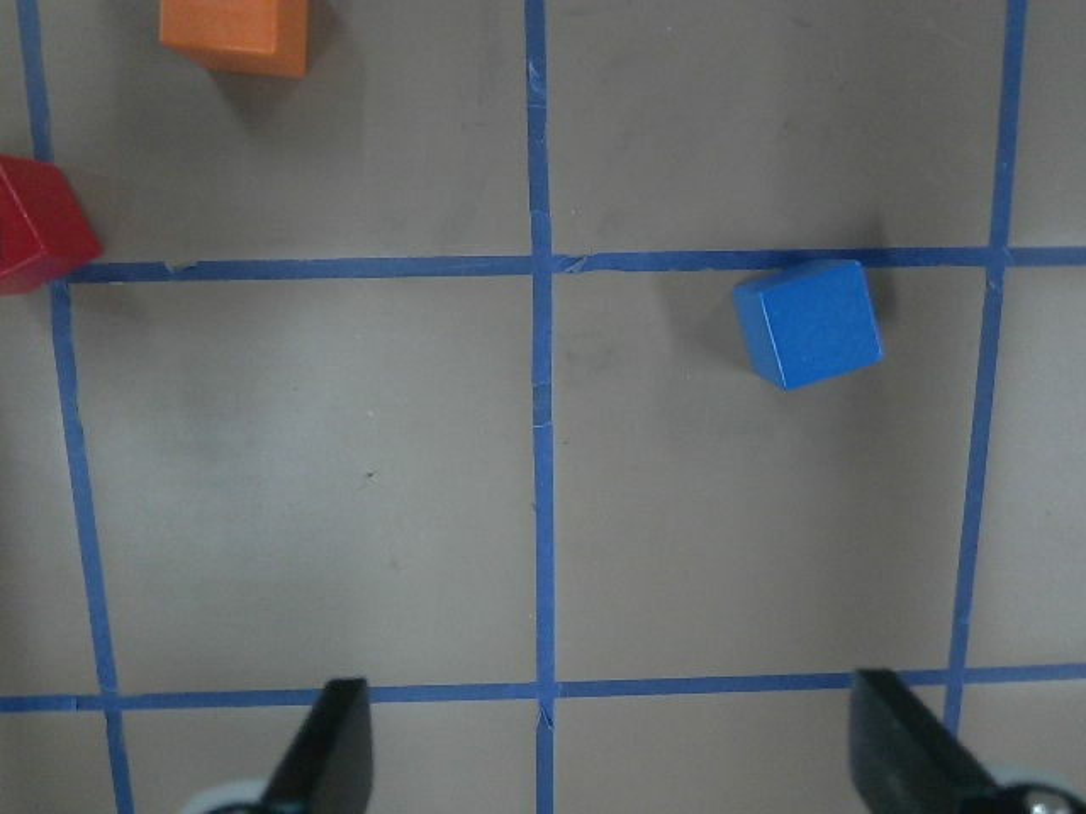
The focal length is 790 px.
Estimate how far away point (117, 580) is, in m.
0.431
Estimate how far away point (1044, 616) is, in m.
0.451
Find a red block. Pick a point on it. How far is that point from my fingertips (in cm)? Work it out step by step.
Where the fingertips would meet: at (604, 691), depth ~ 16.0 cm
Red block: at (46, 238), depth ~ 35.2 cm
Ahead = object depth - fingertip depth = 35.2 - 16.0 = 19.2 cm
Right of the fingertips ~ -23.5 cm
Down from the fingertips ~ -13.3 cm
Total distance = sqrt(ahead**2 + right**2 + down**2) = sqrt(19.2**2 + (-23.5)**2 + (-13.3)**2) = 33.1 cm
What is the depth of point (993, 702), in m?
0.461
